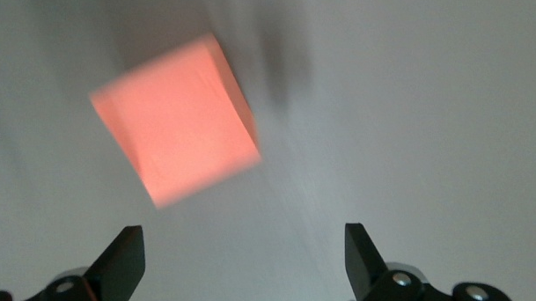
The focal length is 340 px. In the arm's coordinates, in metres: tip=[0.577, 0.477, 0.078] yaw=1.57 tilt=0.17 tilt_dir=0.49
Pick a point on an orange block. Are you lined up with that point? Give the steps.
Orange block: at (178, 115)
Where the gripper would land: (241, 156)
Error right in the image ≈ -0.031 m
Error up in the image ≈ 0.052 m
Image right, in the arm's axes = (cos(yaw), sin(yaw)) = (cos(1.57), sin(1.57)) = (0.001, 1.000)
Image up, in the arm's axes = (-sin(yaw), cos(yaw)) = (-1.000, 0.001)
Move = error right * image right + error up * image up = -0.031 * (0.001, 1.000) + 0.052 * (-1.000, 0.001) = (-0.052, -0.031) m
Goal = tip + move = (0.577, 0.477) + (-0.052, -0.031) = (0.525, 0.446) m
Length of the move = sqrt((-0.052)^2 + (-0.031)^2) = 0.061 m
Lined up (within 0.02 m)? 0.061 >= 0.02, so no
